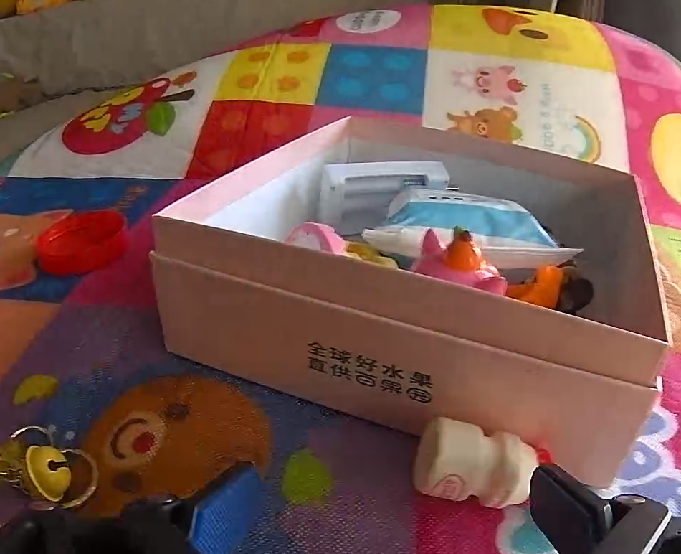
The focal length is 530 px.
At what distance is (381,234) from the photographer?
9.10 inches

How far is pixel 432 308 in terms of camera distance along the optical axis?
17.1cm

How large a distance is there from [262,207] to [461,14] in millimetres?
422

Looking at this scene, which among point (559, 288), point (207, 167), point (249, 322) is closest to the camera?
point (249, 322)

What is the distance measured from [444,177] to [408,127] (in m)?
0.050

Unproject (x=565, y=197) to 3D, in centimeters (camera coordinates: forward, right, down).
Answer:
(31.0, 13.9, -5.2)

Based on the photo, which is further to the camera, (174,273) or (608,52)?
(608,52)

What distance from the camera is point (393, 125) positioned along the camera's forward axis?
0.351 meters

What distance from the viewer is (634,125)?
0.465m

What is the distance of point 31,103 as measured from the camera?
4.162 feet

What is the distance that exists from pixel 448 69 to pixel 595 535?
0.493 metres

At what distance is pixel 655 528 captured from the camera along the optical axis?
71mm

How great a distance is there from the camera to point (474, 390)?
17.6cm

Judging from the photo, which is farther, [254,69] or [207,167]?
[254,69]

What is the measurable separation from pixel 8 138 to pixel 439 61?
3.093 feet

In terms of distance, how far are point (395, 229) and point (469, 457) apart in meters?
0.106

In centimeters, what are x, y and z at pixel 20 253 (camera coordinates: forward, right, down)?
(33.3, -22.9, -2.3)

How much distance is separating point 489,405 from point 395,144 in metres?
0.220

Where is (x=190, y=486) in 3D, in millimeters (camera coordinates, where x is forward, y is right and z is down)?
(177, -56, 73)

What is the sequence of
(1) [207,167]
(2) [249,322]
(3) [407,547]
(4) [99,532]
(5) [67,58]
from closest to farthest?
1. (4) [99,532]
2. (3) [407,547]
3. (2) [249,322]
4. (1) [207,167]
5. (5) [67,58]

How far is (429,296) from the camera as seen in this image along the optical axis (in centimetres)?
17.0

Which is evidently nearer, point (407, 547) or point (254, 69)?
point (407, 547)

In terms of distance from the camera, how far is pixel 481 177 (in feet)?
1.076
